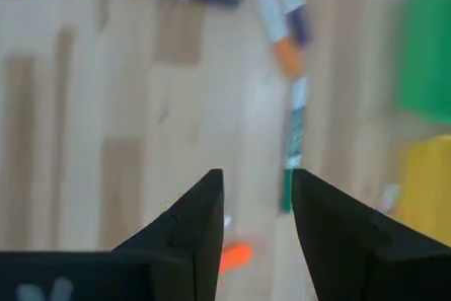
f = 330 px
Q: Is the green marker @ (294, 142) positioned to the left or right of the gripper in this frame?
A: Right
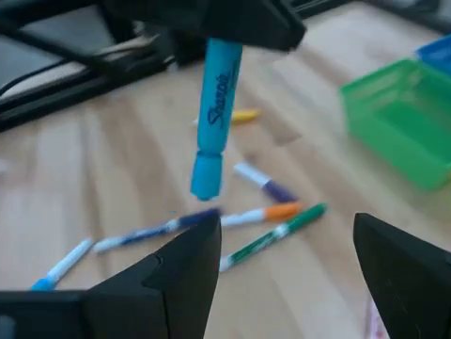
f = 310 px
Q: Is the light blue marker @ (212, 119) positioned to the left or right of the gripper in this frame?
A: Left
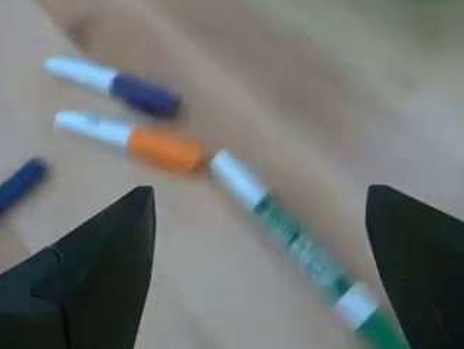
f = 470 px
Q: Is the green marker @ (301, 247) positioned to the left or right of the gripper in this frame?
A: Right
